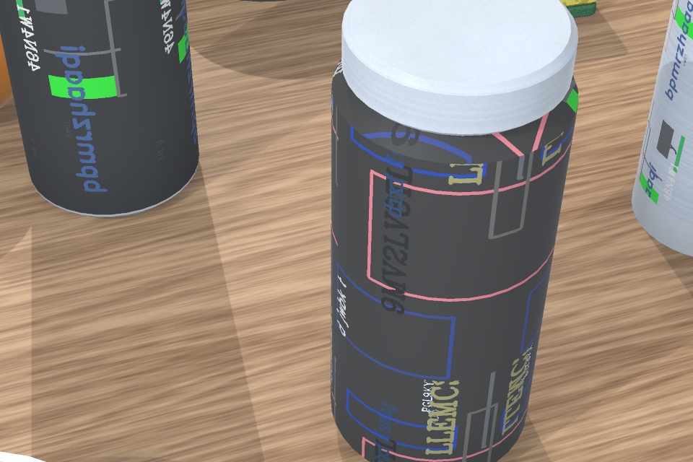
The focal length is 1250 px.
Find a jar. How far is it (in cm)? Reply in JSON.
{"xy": [445, 219], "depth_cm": 30.7}
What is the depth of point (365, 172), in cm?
31.0
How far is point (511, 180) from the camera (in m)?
0.302
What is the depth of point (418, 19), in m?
0.305
